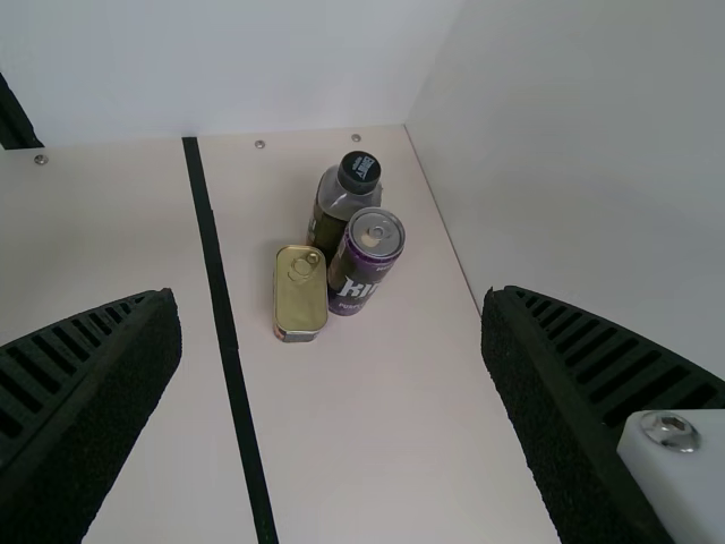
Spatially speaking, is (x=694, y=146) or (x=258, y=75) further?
(x=258, y=75)

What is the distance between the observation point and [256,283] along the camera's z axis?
1.706 feet

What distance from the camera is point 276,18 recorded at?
1.529 ft

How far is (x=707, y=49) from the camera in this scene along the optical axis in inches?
11.62

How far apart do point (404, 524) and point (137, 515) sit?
0.833 ft

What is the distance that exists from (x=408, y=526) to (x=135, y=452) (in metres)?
0.278

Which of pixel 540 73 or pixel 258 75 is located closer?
pixel 540 73

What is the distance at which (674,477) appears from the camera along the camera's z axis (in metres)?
0.056

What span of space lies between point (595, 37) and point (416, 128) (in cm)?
31.4

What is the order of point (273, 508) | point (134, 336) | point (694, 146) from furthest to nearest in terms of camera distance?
point (273, 508), point (694, 146), point (134, 336)

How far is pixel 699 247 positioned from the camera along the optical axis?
32.2 cm

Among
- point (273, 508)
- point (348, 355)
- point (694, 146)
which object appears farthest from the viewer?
point (348, 355)

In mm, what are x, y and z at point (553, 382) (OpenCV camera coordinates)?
(34, 20, 78)

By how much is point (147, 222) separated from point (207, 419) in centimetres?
23.9

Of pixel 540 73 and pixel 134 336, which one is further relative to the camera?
pixel 540 73

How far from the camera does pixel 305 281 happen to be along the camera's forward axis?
0.487m

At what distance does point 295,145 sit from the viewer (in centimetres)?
61.9

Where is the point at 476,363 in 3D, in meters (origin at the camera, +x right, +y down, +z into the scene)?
(0.139, 0.113, 0.547)

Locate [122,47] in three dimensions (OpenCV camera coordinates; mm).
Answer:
(-243, -226, 445)

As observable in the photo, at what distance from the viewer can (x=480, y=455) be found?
500 mm

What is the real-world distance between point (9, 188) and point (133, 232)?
142mm

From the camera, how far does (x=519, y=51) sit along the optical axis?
448 mm
